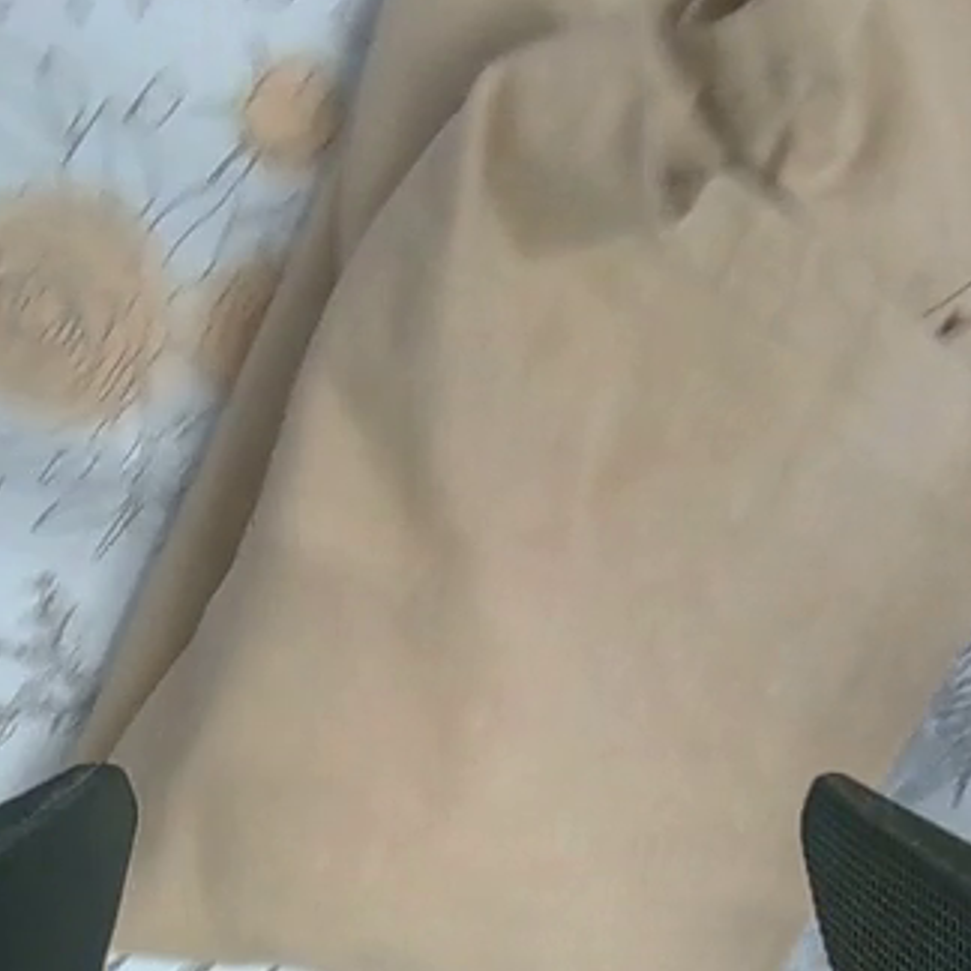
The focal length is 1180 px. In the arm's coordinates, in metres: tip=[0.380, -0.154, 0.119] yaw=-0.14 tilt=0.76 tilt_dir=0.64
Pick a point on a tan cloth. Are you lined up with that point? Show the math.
Tan cloth: at (693, 298)
Spot straight below the gripper: (213, 617)
Gap right in the image ≈ 0.109 m
Gap up in the image ≈ 0.051 m
Image right, in the arm's axes = (cos(yaw), sin(yaw)) = (cos(-0.14), sin(-0.14)) = (0.990, -0.140)
Image up, in the arm's axes = (-sin(yaw), cos(yaw)) = (0.140, 0.990)
Move = gap right × image right + gap up × image up = 0.109 × (0.990, -0.140) + 0.051 × (0.140, 0.990) = (0.115, 0.035) m
New position = tip + move = (0.380, -0.154) + (0.115, 0.035) = (0.495, -0.119) m
Length of the move = √(0.115² + 0.035²) = 0.120 m
Lined up (within 0.02 m)? 0.120 ≥ 0.02, so no
